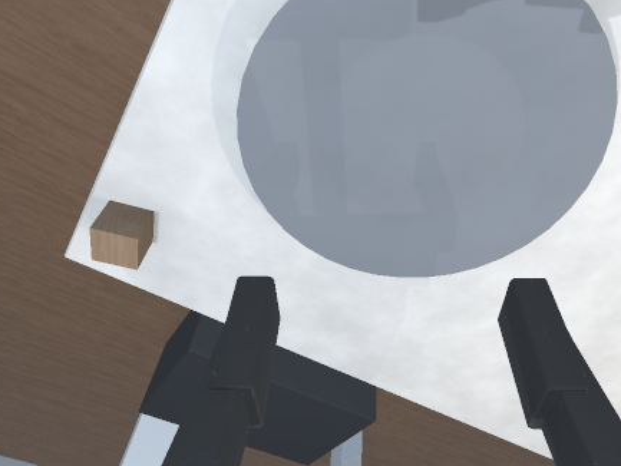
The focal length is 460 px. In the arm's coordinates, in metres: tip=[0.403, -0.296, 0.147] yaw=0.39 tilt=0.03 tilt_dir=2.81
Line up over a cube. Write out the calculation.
Cube: at (122, 234)
Where the gripper would land: (379, 51)
Gap right in the picture ≈ -0.189 m
Gap up in the picture ≈ -0.129 m
Picture right, in the arm's axes = (cos(yaw), sin(yaw)) = (cos(0.39), sin(0.39)) = (0.925, 0.380)
Picture up, in the arm's axes = (-sin(yaw), cos(yaw)) = (-0.380, 0.925)
Move = gap right · picture right + gap up · picture up = -0.189 · (0.925, 0.380) + (-0.129) · (-0.380, 0.925) = (-0.126, -0.191) m
New position = tip + move = (0.403, -0.296) + (-0.126, -0.191) = (0.277, -0.487) m
Distance to move = √((-0.126)² + (-0.191)²) = 0.229 m
Already lined up (within 0.02 m)? 0.229 ≥ 0.02, so no
